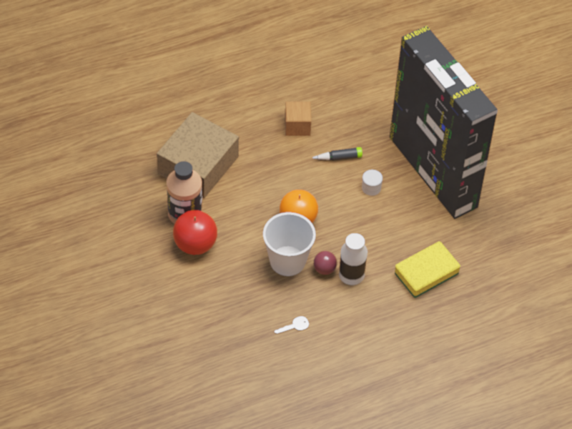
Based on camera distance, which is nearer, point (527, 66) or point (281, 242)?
point (281, 242)

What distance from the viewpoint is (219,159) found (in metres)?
3.080

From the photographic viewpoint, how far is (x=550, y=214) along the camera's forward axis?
3.107 meters

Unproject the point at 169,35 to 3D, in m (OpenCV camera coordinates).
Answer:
(-0.214, -0.327, 3.315)

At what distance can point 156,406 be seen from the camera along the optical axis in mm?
2870

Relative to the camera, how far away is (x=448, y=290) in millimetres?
3012

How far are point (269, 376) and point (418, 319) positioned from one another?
268 mm

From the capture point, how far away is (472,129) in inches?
113.88

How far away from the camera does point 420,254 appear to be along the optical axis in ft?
9.912

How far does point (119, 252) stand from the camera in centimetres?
303.7

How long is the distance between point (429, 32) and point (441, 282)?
16.27 inches

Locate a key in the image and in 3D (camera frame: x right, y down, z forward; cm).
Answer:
[296,324], at (1.7, 18.0, 296.2)

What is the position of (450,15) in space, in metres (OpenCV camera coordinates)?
(0.306, -0.369, 3.363)

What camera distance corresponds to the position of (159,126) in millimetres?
3192

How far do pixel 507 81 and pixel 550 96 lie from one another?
0.274 feet

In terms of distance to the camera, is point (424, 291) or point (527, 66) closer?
point (424, 291)

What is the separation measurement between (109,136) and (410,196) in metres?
0.536

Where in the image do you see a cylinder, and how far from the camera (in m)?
[372, 182], 3.097 m
